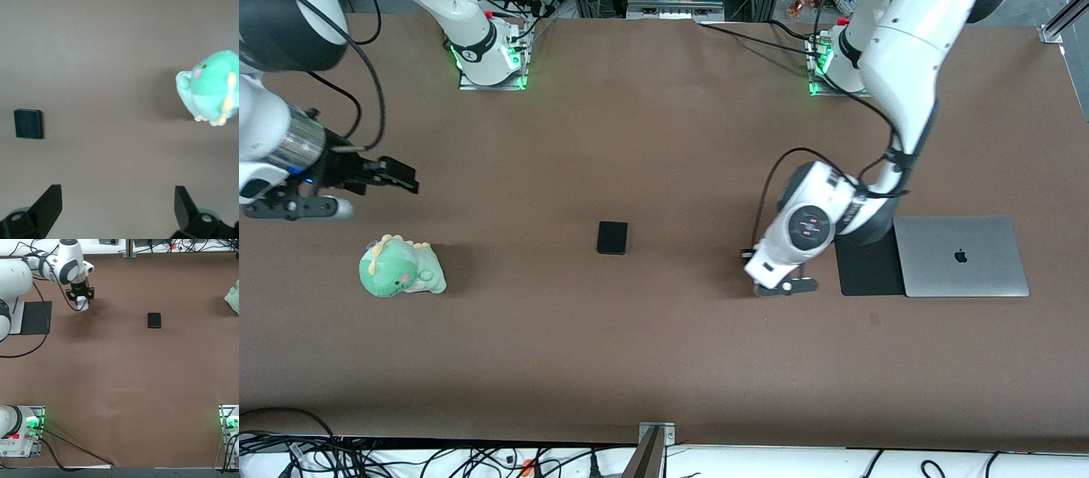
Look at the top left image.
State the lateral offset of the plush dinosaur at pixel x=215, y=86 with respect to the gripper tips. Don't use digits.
right by six inches
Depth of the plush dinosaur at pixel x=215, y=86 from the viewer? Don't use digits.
thirteen inches
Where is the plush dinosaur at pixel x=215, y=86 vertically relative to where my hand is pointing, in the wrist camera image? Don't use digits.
up by four inches
